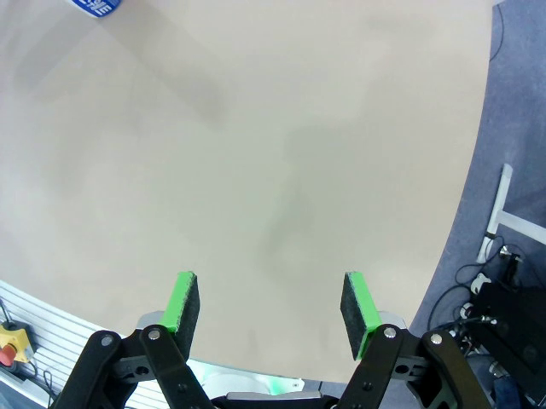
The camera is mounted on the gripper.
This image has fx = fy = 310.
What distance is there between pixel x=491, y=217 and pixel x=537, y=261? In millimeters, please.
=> Roughly 563 mm in a straight line.
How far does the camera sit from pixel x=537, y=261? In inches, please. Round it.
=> Somewhere near 50 in.
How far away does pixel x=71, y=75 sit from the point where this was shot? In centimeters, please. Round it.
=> Roughly 28 cm.
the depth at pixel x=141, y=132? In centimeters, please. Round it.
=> It's 30 cm away.
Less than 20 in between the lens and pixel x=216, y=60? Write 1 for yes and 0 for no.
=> 1
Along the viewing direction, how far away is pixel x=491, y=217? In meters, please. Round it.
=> Roughly 1.16 m from the viewpoint.
